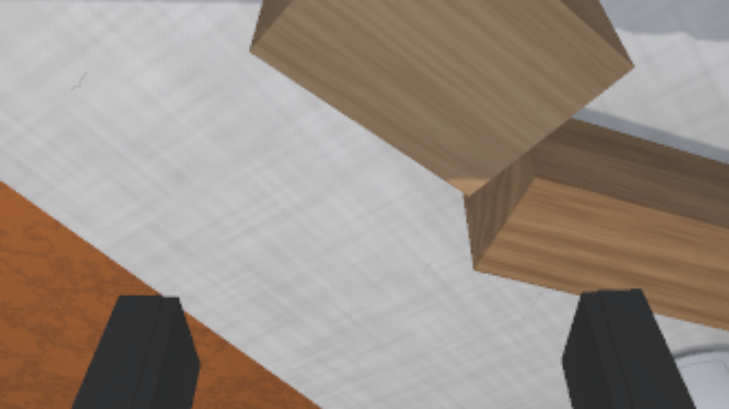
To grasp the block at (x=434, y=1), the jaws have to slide right.
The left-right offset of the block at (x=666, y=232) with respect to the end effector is 0.087 m right.
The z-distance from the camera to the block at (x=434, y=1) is 0.125 m.
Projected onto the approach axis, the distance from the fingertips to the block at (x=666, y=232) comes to 0.073 m.
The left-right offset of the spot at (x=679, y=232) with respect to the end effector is 0.091 m right.
